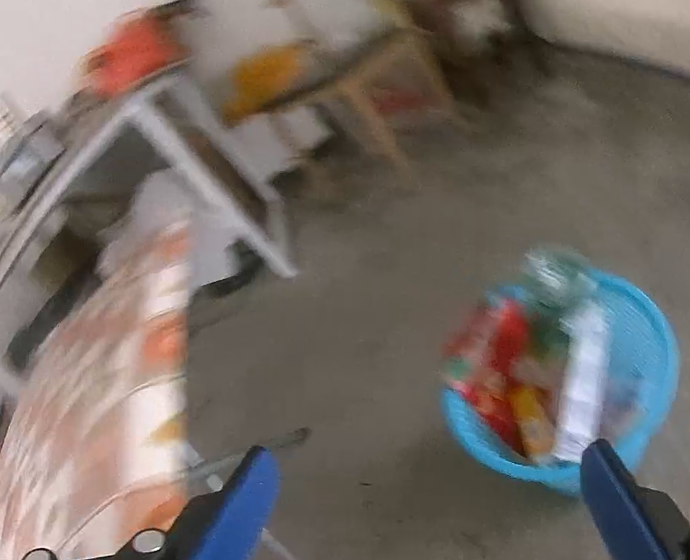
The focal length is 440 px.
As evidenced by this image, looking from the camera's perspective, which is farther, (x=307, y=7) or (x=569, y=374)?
(x=307, y=7)

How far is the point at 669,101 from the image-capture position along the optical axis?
35.76 inches

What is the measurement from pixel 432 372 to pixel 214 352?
80.3 cm

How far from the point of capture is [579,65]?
1284 millimetres

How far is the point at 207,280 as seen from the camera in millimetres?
1705

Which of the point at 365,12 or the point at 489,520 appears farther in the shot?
the point at 365,12

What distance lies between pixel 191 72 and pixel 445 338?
2.047 metres

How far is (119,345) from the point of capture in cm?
41.8

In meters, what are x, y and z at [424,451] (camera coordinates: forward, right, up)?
(0.685, 0.127, -0.282)

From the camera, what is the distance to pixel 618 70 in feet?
3.747

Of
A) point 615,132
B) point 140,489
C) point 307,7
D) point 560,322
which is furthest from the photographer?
point 307,7

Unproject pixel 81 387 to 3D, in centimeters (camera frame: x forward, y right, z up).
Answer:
(42.9, -30.4, -10.7)

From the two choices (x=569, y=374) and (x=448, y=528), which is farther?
(x=448, y=528)

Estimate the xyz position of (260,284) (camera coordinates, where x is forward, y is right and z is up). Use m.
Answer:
(1.460, -0.283, -0.010)

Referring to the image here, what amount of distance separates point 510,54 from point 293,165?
1064mm

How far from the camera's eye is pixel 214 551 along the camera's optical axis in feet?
0.247

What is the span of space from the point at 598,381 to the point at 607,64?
4.374 ft

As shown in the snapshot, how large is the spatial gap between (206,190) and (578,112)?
1.059 meters

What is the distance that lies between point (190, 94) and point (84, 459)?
4.871ft

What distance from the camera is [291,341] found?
3.709 feet

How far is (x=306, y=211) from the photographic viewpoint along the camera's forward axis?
1619mm

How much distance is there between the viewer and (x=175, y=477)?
25.0 centimetres

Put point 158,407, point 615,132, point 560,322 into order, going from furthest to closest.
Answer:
1. point 615,132
2. point 560,322
3. point 158,407
